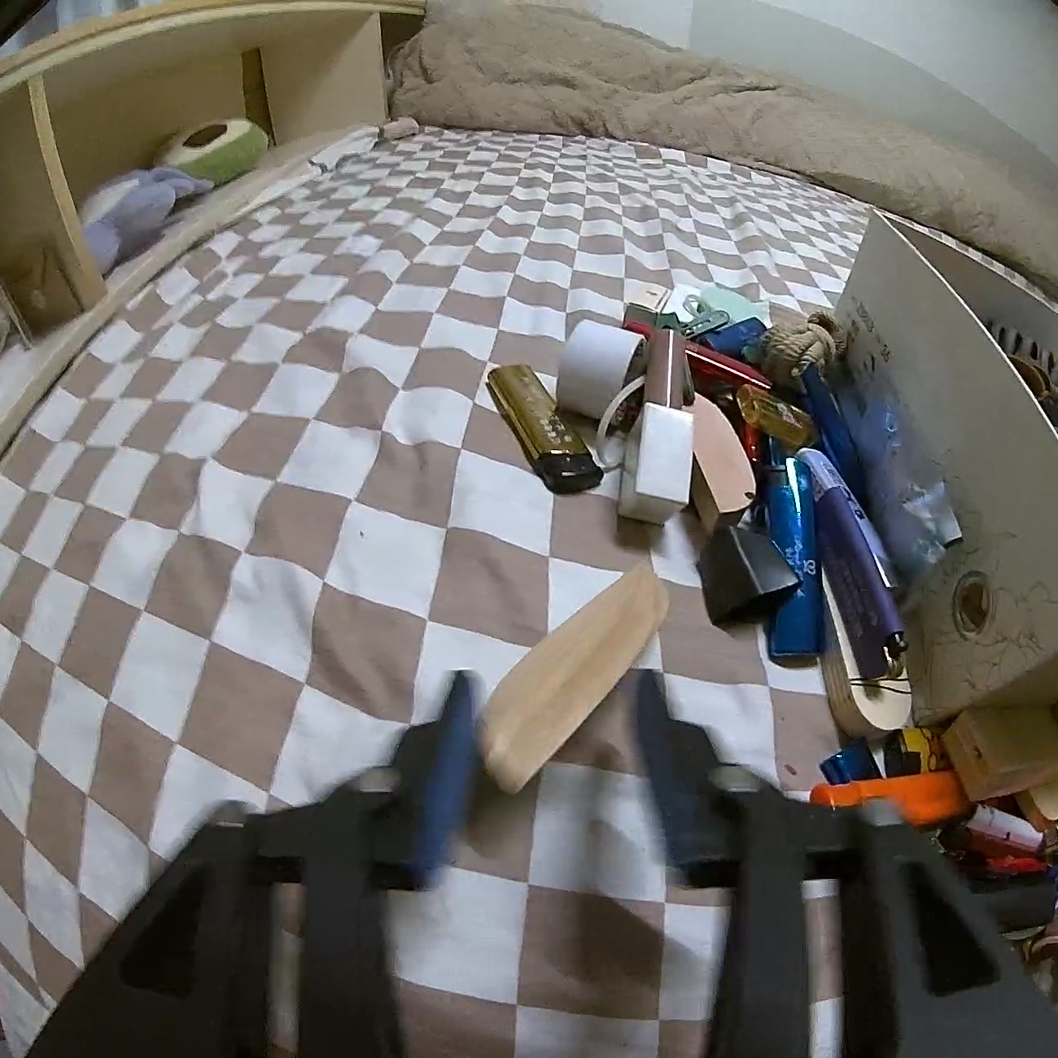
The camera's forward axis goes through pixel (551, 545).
Question: What is the 3D position of the gold lighter relative to the camera, given as x, y, z in cm with axes x right, y down, z forward?
Answer: (0.0, -5.6, 21.1)

